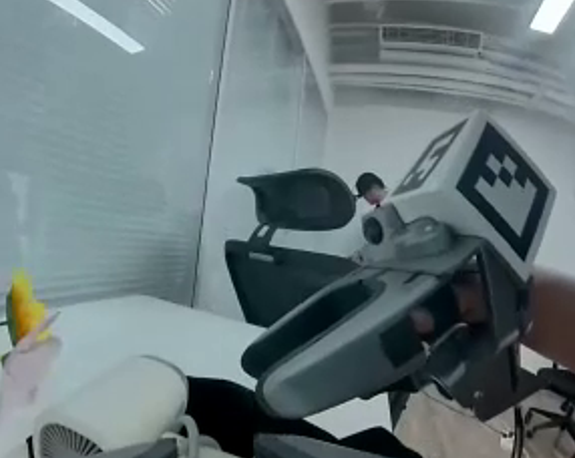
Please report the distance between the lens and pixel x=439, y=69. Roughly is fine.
About 2.8 metres

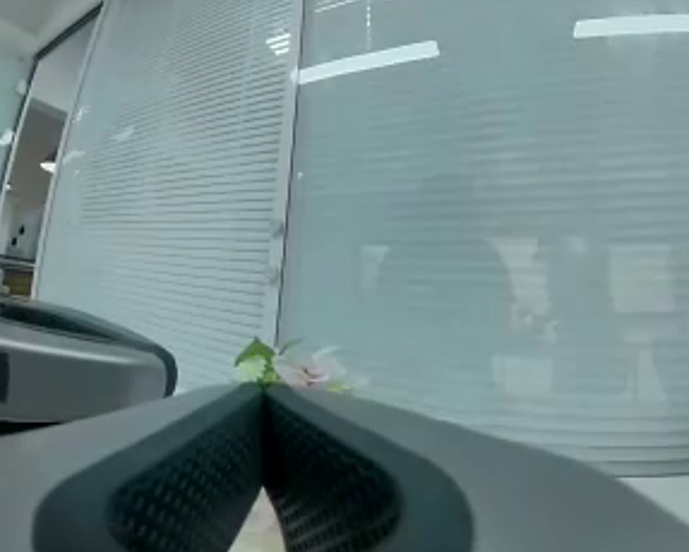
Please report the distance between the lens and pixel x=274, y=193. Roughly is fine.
About 0.7 metres

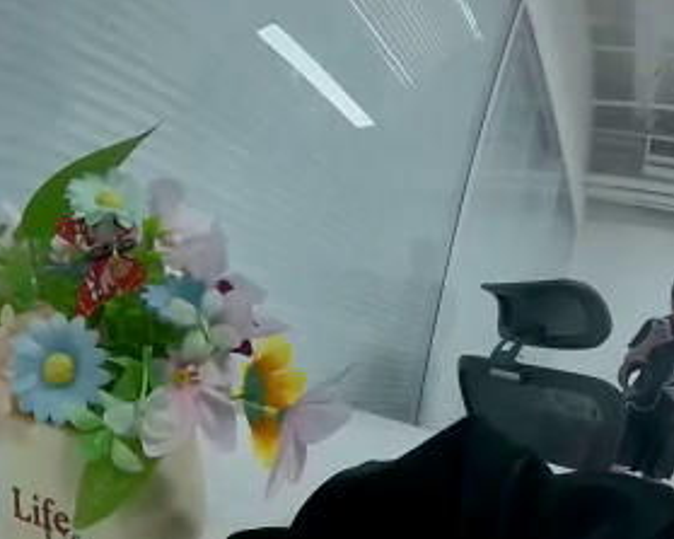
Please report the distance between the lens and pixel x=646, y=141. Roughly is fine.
About 2.2 metres

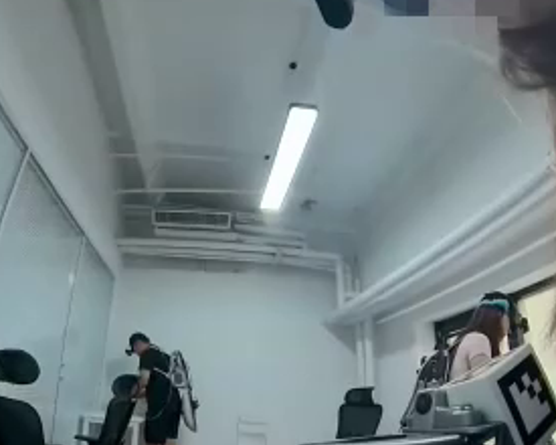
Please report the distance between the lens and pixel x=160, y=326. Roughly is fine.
About 3.3 metres

